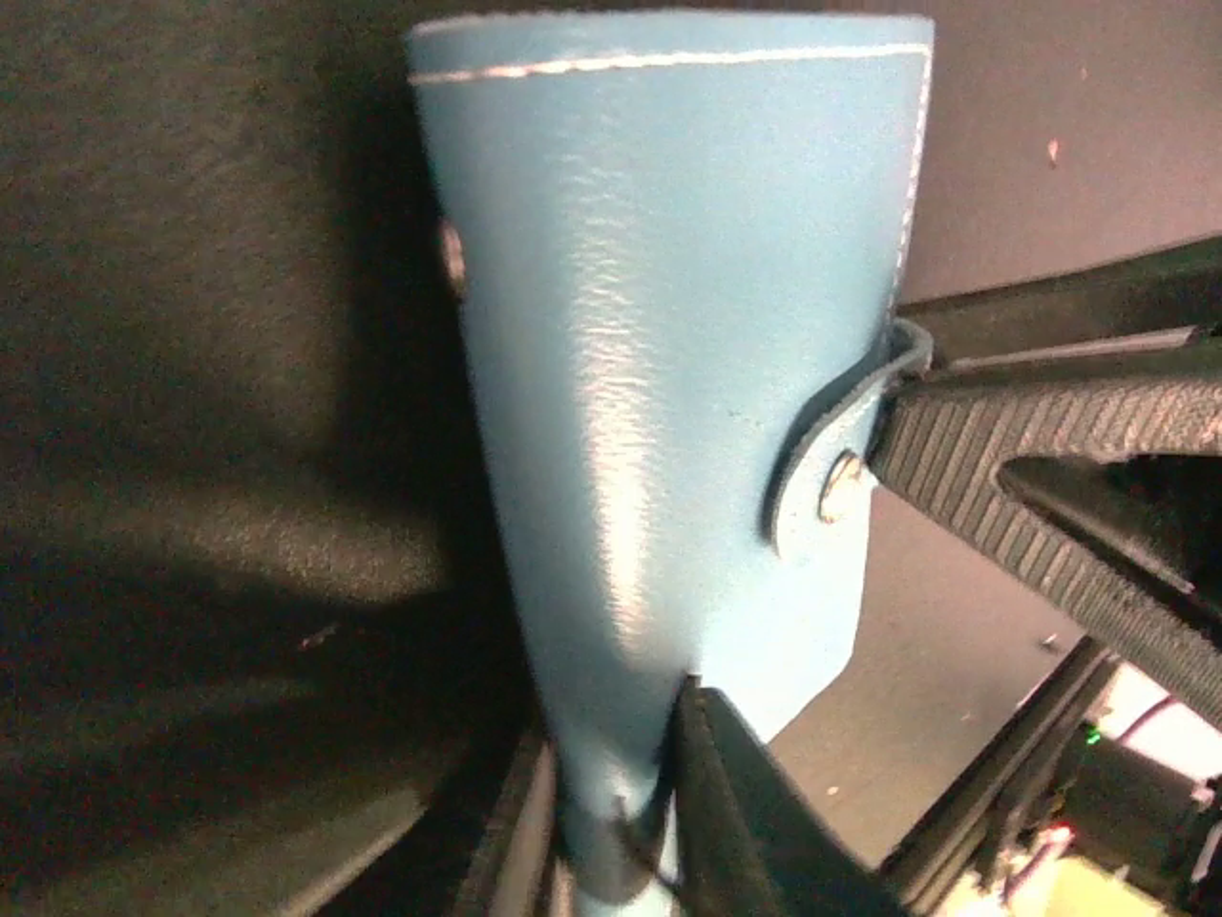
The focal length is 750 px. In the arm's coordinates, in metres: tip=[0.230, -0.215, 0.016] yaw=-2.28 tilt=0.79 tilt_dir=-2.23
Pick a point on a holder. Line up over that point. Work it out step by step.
Holder: at (650, 383)
Where the gripper would land: (617, 723)
Gap right in the image ≈ -0.003 m
Gap up in the image ≈ 0.048 m
Image right, in the arm's axes = (cos(yaw), sin(yaw)) = (cos(-2.28), sin(-2.28)) = (-0.651, -0.759)
Image up, in the arm's axes = (-sin(yaw), cos(yaw)) = (0.759, -0.651)
Move = gap right · image right + gap up · image up = -0.003 · (-0.651, -0.759) + 0.048 · (0.759, -0.651) = (0.038, -0.029) m
Target = tip + move = (0.230, -0.215) + (0.038, -0.029) = (0.268, -0.244) m
Length of the move = √(0.038² + (-0.029)²) = 0.048 m
Lined up before moving (within 0.02 m)? 0.048 ≥ 0.02, so no
